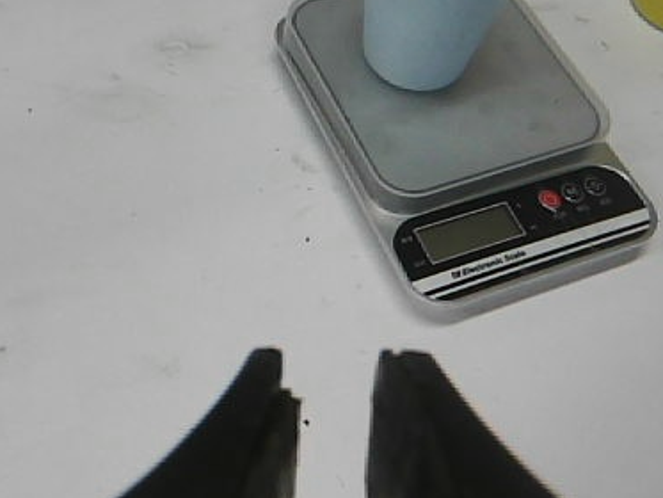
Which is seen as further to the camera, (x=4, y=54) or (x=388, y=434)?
(x=4, y=54)

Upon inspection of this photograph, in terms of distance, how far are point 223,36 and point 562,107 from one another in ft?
0.658

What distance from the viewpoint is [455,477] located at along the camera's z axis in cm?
8.7

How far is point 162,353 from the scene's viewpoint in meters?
0.399

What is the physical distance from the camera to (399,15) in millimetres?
405

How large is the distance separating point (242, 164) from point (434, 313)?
129 millimetres

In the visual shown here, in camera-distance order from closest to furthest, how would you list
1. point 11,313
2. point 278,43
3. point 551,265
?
point 11,313, point 551,265, point 278,43

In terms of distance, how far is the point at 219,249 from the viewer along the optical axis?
1.417 ft

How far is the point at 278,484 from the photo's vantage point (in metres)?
0.108

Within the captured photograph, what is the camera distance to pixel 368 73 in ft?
1.501

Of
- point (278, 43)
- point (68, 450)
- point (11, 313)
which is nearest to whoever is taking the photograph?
point (68, 450)

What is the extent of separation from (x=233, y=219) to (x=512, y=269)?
14.1 cm

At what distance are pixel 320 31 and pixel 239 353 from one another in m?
0.183

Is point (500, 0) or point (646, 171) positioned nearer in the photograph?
point (500, 0)

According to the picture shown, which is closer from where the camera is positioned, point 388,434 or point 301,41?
point 388,434

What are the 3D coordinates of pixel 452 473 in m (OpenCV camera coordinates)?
(0.012, 0.022, 0.088)

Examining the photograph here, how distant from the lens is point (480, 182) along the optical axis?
1.427ft

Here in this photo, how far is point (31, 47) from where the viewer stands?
0.488 metres

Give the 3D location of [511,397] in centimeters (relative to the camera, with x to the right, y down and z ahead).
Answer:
(8.4, 6.9, 40.7)

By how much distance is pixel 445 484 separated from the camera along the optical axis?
88 mm

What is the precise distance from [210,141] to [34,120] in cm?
9.2

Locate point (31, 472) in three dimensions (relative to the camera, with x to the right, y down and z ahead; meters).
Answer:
(-0.122, 0.090, 0.364)

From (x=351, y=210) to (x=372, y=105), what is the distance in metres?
0.056
